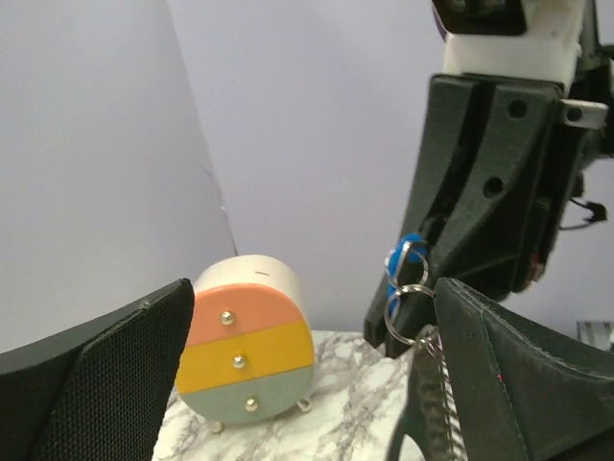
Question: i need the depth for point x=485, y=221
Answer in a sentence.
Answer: I'd say 18 cm.

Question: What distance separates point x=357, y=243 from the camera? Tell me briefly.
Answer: Maybe 90 cm.

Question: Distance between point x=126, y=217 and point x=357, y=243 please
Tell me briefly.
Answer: About 46 cm.

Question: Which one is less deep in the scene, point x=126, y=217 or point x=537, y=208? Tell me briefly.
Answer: Closer: point x=537, y=208

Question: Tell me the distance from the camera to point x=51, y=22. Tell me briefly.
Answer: Depth: 70 cm.

